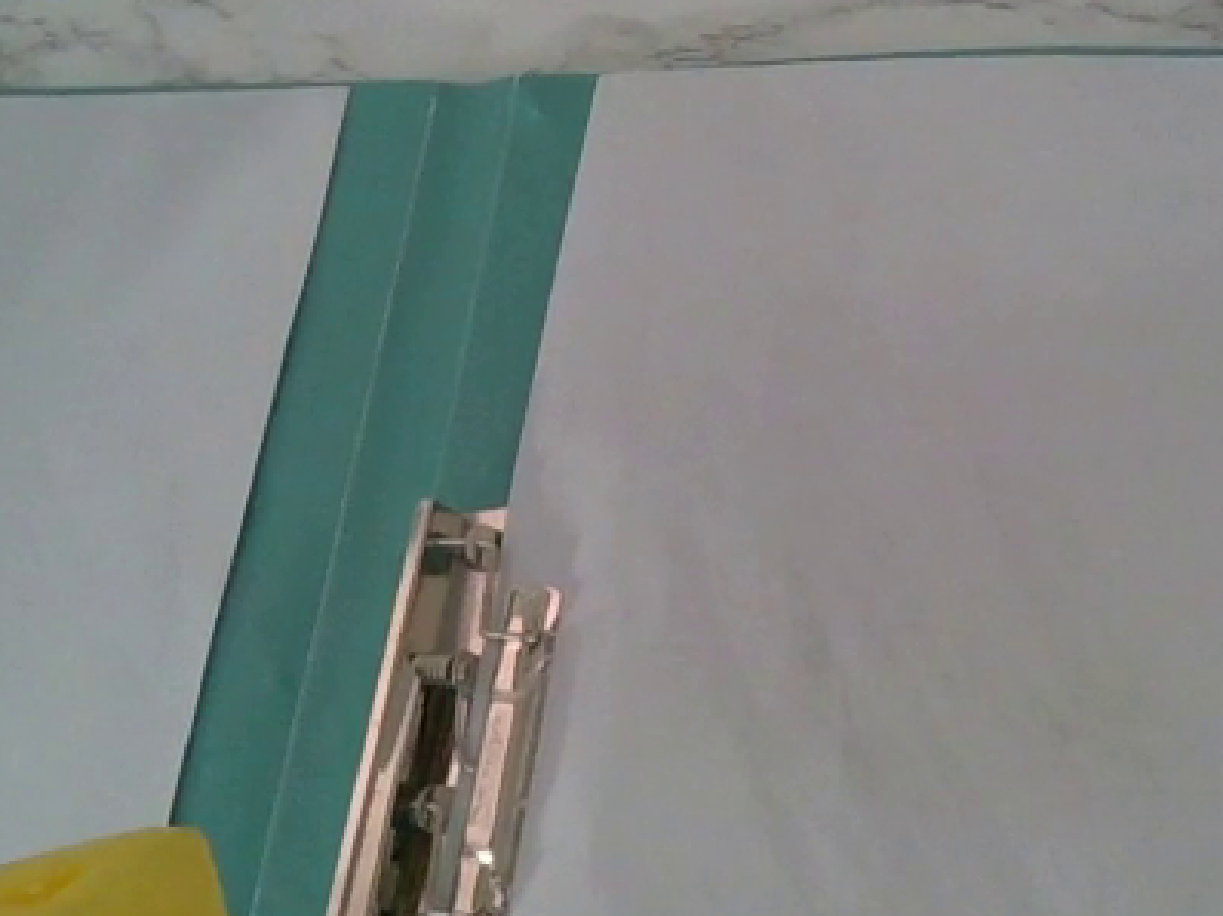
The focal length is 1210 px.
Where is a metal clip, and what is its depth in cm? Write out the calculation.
Pixel: (431, 843)
Edge pixels: (358, 781), (525, 810)
Apparent span = sqrt((525 - 358)^2 + (810 - 781)^2) = 169 px
Actual span: about 3.1 cm
Depth = focal length * actual span / apparent span = 1210 * 3.1 / 169 = 22.2 cm
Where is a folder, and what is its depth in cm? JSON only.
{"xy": [388, 782], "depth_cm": 21.5}
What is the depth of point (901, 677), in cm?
20.9
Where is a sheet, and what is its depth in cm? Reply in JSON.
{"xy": [19, 299], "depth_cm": 28.5}
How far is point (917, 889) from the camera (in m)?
0.196
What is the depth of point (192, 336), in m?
0.270
